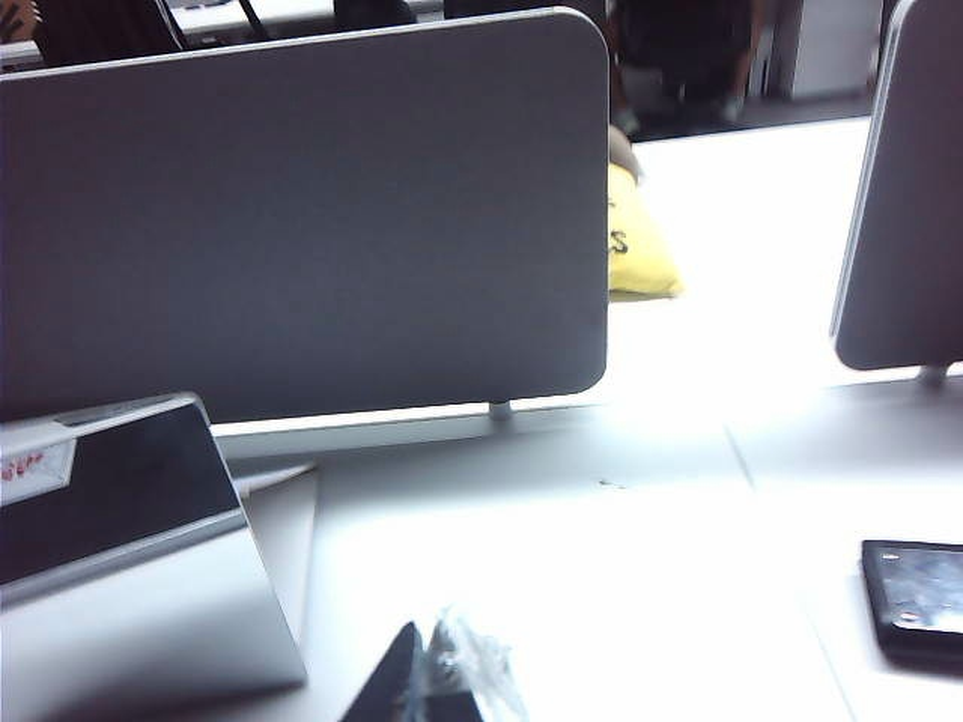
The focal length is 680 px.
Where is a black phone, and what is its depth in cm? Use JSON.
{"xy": [917, 597], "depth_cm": 43.3}
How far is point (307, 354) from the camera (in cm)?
60.5
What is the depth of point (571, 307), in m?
0.583
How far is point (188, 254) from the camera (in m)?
0.551
